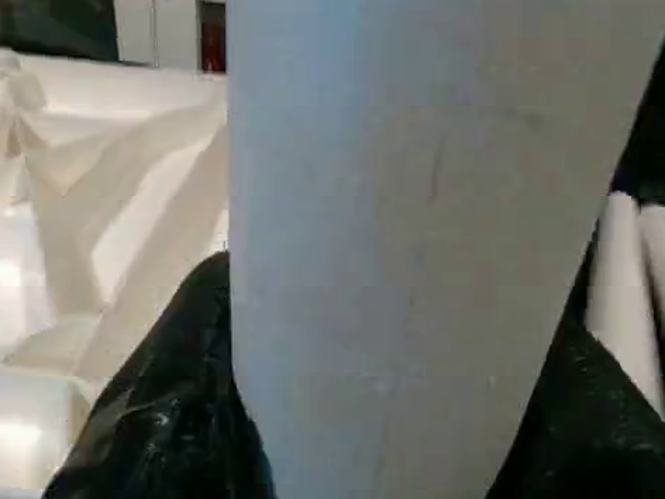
Looking at this photo, what's the depth of the leg near (427, 186)? Use cm. -> The image puts the leg near (427, 186) at a depth of 4.9 cm.
Looking at this photo, what's the depth of the spot at (210, 333)? Use cm. -> The image puts the spot at (210, 333) at a depth of 7.1 cm.
Looking at this photo, what's the depth of the spot at (321, 423)? Use cm. -> The image puts the spot at (321, 423) at a depth of 6.4 cm.
Looking at this photo, what's the depth of the spot at (585, 433)? Use cm. -> The image puts the spot at (585, 433) at a depth of 6.2 cm.
Looking at this photo, what's the depth of the spot at (133, 167)? Use cm. -> The image puts the spot at (133, 167) at a depth of 39.8 cm.
Looking at this photo, what's the depth of the spot at (16, 31)? Use cm. -> The image puts the spot at (16, 31) at a depth of 77.3 cm.
Work out how far the spot at (524, 372) is from the camera's viewpoint. Use cm. -> The spot at (524, 372) lies at roughly 6.4 cm from the camera.
How far does the spot at (447, 434) lie from the point of view of this shot? Use cm. -> Along the camera's viewing axis, the spot at (447, 434) is 6.4 cm out.
